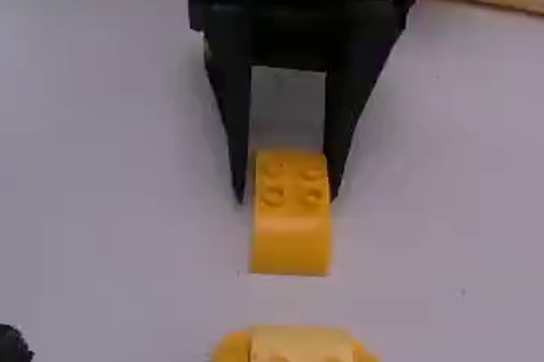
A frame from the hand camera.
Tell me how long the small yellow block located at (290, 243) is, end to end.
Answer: It measures roughly 5 cm.
